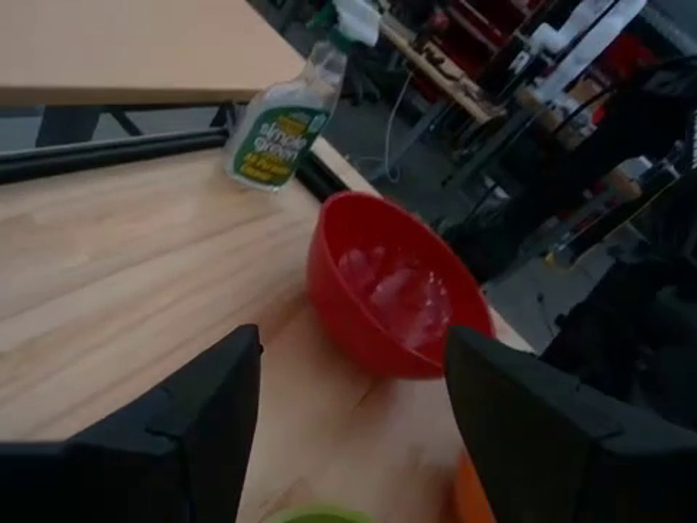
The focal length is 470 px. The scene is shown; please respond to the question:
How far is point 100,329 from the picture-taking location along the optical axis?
0.389 metres

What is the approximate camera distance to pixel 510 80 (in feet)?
9.654

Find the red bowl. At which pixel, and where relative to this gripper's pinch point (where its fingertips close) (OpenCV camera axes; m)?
(394, 292), offset (0.058, 0.022, 0.530)

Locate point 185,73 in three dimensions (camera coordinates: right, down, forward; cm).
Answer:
(-24.3, -27.9, 68.1)

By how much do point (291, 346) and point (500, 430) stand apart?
44.3 centimetres

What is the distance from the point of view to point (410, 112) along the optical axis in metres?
3.815

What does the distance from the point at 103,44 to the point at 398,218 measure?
0.458 metres

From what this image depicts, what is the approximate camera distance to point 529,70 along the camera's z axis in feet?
9.103

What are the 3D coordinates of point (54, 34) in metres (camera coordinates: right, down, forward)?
(-0.363, -0.281, 0.554)

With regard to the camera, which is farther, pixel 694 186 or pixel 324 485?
pixel 324 485

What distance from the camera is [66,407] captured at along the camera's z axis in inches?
13.06

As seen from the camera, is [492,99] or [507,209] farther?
[492,99]

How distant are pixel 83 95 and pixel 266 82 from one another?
14.49 inches

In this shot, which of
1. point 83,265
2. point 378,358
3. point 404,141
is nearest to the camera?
point 83,265

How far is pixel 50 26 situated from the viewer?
557 mm

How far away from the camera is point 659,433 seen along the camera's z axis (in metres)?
0.063

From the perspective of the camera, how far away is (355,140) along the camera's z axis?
323.8cm

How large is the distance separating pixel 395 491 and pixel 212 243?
0.333m
